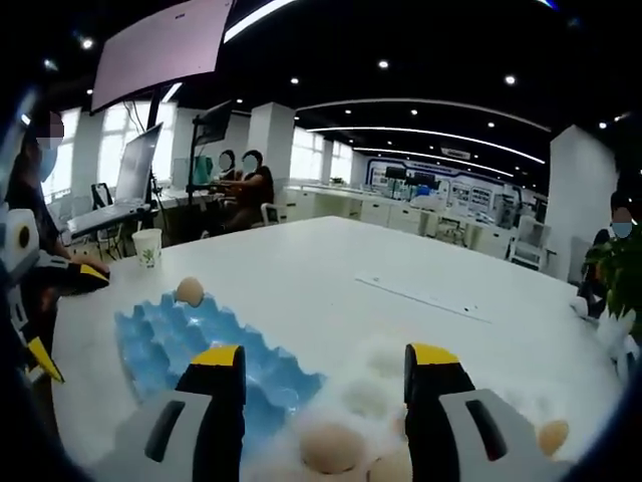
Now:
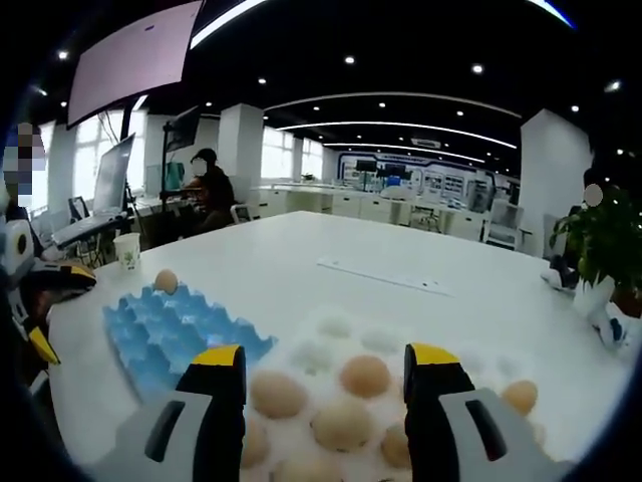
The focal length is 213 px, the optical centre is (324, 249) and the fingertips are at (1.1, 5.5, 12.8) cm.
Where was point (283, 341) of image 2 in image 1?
[320, 374]
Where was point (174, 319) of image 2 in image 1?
[199, 342]
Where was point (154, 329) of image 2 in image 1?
[176, 353]
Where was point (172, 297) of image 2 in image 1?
[196, 311]
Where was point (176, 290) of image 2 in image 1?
[201, 302]
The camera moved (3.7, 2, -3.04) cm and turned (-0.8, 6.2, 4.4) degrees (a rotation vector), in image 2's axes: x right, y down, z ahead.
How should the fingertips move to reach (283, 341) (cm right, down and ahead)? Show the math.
In image 1: (320, 374)
Lens distortion: too large to triangulate
Estimated depth: about 19.5 cm
Right of the camera: about -4.1 cm
Down from the camera: about 9.2 cm
Offset = (right, down, depth) - fingertips = (-4.1, 9.2, 19.5) - (1.1, 5.5, 12.8) = (-5.2, 3.7, 6.7) cm
Between the fingers? no
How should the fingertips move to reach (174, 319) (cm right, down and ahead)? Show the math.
In image 1: (199, 342)
Lens distortion: noticeable, but triangulation still works here
With the camera's turn undone = (199, 342) rotated by (0.8, -6.2, -4.4) degrees = (175, 356)
Parallax in y = 356 - 319 = 37 px
Pixels from centre = 356 - 249 = 107 px
Depth = (focal length * move down - pixels from centre * move ahead) / parallax = (213 * 2 - 107 * (-3.04)) / 37 = (426 - (-325.28)) / 37 = 751.28 / 37 = 20.3 cm
Right of the camera: about -18.4 cm
Down from the camera: about 8.7 cm
Offset = (right, down, depth) - fingertips = (-18.4, 8.7, 20.3) - (1.1, 5.5, 12.8) = (-19.5, 3.2, 7.5) cm
Between the fingers? no
